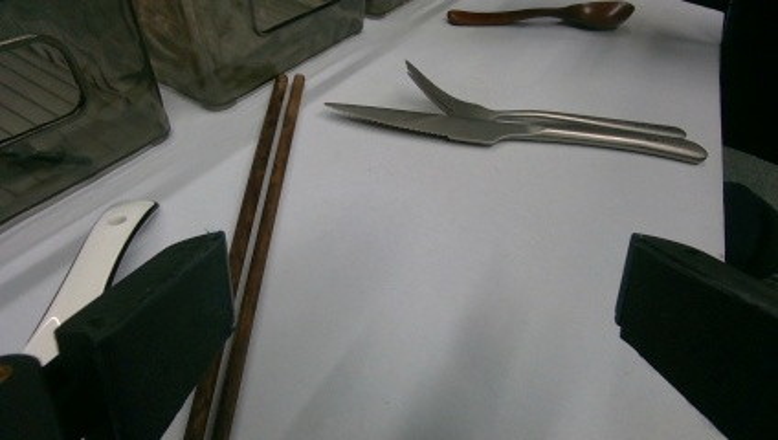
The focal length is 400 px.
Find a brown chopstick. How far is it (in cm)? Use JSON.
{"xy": [204, 395], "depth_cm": 12.4}
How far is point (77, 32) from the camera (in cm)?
14.4
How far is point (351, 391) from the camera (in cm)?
13.3
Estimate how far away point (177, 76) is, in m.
0.21
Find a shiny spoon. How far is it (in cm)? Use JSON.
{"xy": [588, 17], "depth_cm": 35.0}
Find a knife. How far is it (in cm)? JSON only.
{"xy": [465, 131], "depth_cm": 22.9}
